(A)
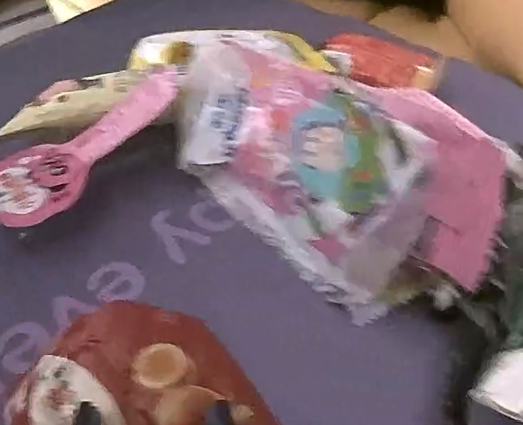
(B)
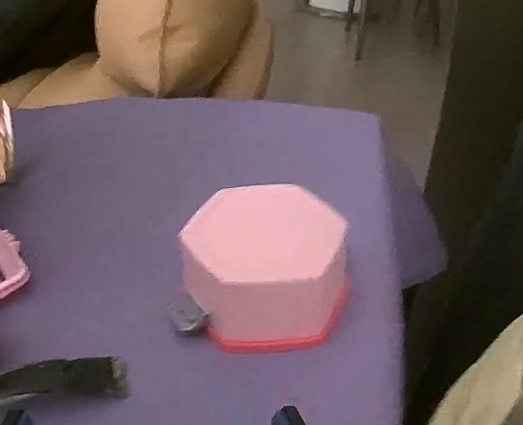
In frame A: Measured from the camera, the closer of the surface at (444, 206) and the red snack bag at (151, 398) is the red snack bag at (151, 398).
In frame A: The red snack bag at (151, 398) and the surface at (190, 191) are 112 mm apart.
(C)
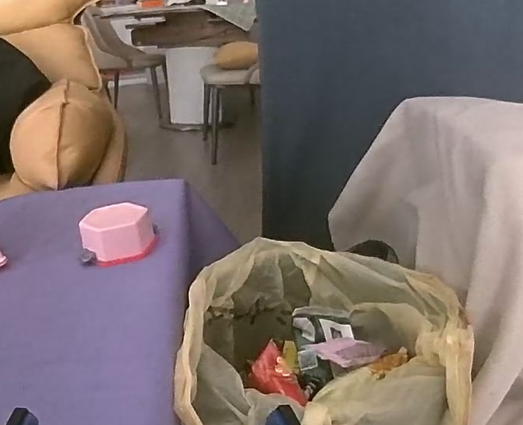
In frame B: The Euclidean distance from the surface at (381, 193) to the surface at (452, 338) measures 227 mm.
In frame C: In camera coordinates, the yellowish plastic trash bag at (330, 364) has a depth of 353 mm.
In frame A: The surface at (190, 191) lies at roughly 205 mm from the camera.
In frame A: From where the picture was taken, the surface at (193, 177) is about 212 mm away.
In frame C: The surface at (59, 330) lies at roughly 314 mm from the camera.
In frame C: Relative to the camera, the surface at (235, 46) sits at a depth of 2394 mm.
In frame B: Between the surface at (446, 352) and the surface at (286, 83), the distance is 1548 mm.
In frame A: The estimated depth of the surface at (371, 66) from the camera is 274 mm.
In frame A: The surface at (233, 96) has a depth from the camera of 188 mm.
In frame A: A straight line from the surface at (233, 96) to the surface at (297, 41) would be 126 mm long.
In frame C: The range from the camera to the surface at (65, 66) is 1022 mm.
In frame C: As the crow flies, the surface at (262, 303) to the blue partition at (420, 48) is 347 mm.
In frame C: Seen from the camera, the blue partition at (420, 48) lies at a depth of 521 mm.
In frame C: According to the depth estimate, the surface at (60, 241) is 447 mm from the camera.
